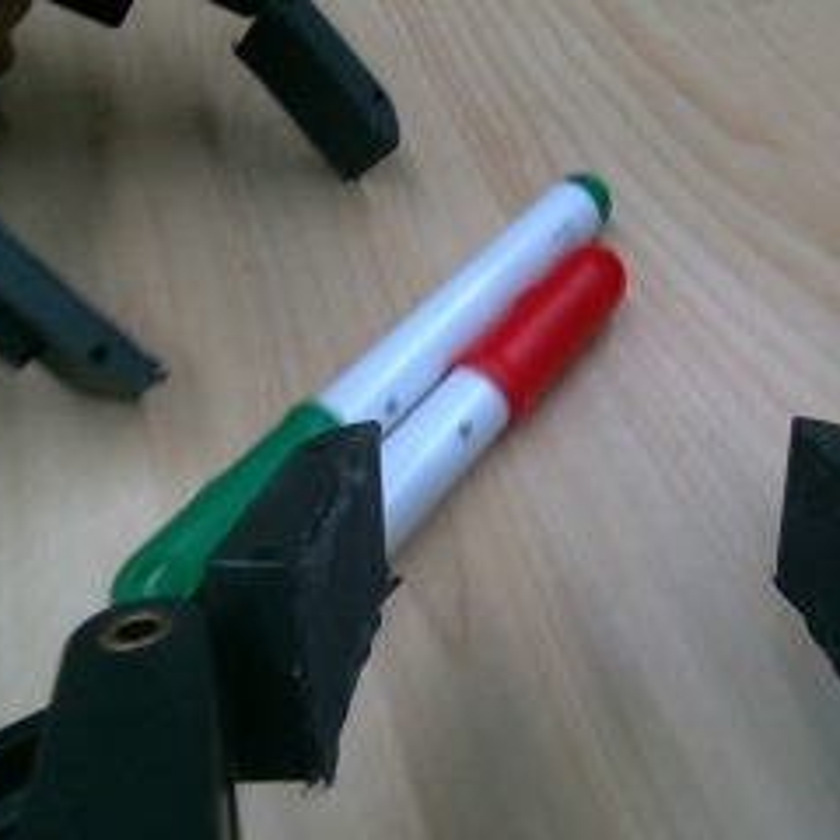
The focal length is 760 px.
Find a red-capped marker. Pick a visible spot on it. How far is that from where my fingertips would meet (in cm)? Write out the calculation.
Where the fingertips would meet: pixel (580, 464), depth: about 11.2 cm
Red-capped marker: pixel (519, 358), depth: about 14.5 cm
Ahead = object depth - fingertip depth = 14.5 - 11.2 = 3.3 cm
Right of the fingertips: about -0.9 cm
Down from the fingertips: about -1.8 cm
Straight-line distance = sqrt(ahead^2 + right^2 + down^2) = sqrt(3.3^2 + (-0.9)^2 + (-1.8)^2) = 3.9 cm
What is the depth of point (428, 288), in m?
0.174
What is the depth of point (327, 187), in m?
0.191
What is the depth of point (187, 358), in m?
0.159
